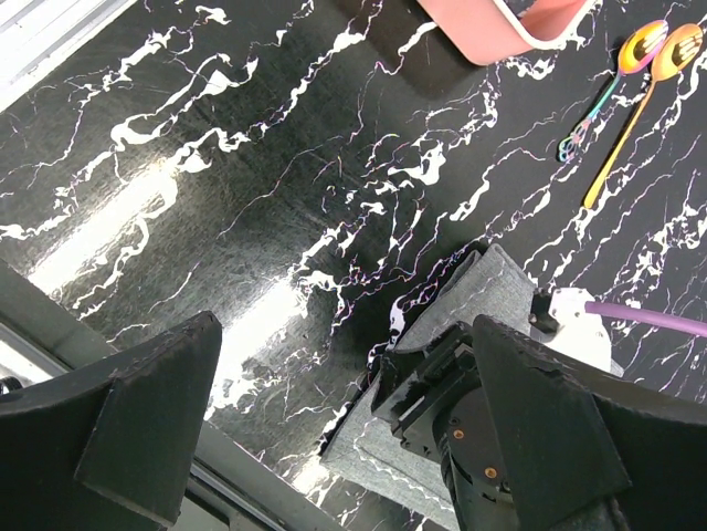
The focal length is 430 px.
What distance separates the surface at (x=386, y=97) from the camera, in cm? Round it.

approximately 36 centimetres

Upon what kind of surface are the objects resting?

A black surface with white marbling

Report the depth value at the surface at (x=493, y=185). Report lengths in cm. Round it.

approximately 41 centimetres

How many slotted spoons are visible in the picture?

There are two slotted spoons.

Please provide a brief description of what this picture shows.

A robotic gripper's dark jaws and a second black mechanical device appear above a marbled surface holding a folded grey cloth, a pink container and two colourful slotted spoons.

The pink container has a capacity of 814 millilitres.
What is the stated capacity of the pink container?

The stated capacity of the pink container is 814 millilitres.

